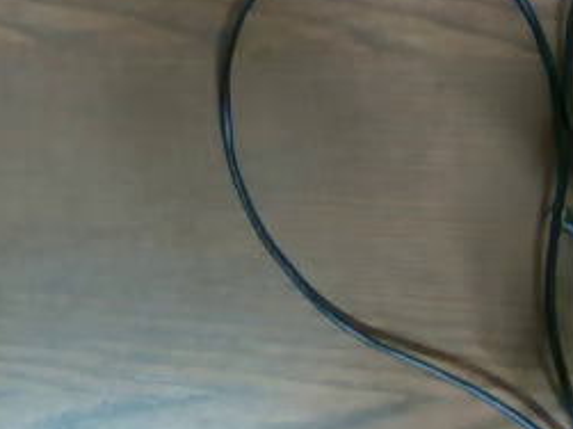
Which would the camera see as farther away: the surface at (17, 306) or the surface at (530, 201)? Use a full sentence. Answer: Of the surface at (17, 306) and the surface at (530, 201), the one farther from the camera is the surface at (530, 201).
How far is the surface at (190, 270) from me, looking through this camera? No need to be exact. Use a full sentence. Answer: The scene depth at the surface at (190, 270) is 0.38 m.
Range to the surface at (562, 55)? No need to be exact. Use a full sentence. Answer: From the viewpoint of this photo, the surface at (562, 55) is 0.44 m away.
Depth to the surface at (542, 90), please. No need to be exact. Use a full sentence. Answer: From where the picture was taken, the surface at (542, 90) is about 0.43 m away.
